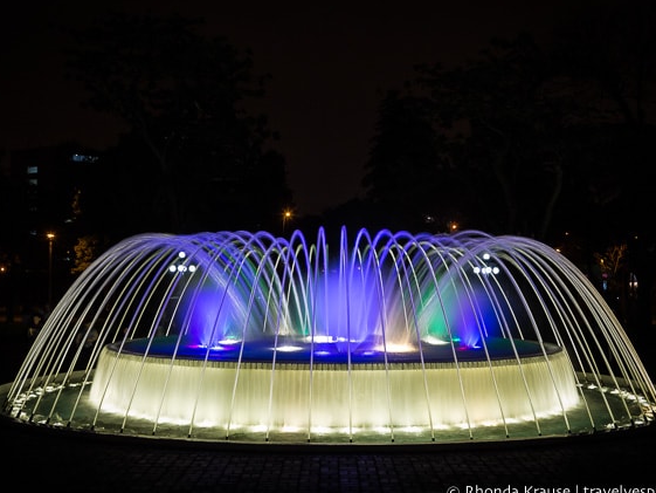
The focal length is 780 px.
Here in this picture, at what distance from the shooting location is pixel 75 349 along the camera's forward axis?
29.8 meters

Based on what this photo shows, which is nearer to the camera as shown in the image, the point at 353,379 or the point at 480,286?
the point at 353,379

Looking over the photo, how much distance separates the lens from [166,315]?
121 ft

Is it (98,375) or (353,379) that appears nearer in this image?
(353,379)

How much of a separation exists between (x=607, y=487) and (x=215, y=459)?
5.54 meters

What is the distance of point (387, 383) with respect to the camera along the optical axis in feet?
46.7

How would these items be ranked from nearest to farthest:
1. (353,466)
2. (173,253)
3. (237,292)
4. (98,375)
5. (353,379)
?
(353,466)
(353,379)
(98,375)
(173,253)
(237,292)

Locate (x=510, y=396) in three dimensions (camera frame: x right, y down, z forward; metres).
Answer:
(3.56, 2.92, 15.15)

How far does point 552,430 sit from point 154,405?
25.0 ft

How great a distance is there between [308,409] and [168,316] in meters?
23.8

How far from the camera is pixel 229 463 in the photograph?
1143cm

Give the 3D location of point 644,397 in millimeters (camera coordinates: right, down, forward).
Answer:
(7304, 3478, 17921)

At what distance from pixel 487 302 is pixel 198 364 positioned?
2728cm

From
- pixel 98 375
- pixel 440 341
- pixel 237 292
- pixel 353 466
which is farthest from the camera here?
pixel 237 292

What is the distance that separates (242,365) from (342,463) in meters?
3.69

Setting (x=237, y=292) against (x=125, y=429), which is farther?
(x=237, y=292)

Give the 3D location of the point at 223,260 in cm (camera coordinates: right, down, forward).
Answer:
(-467, 63, 3477)

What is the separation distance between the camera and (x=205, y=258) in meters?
34.1

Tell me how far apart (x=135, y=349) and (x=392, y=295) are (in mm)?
16160

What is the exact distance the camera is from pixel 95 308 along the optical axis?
51482mm

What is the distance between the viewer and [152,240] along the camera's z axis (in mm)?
22375

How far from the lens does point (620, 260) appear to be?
6233 cm

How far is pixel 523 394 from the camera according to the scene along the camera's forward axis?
15.3 meters
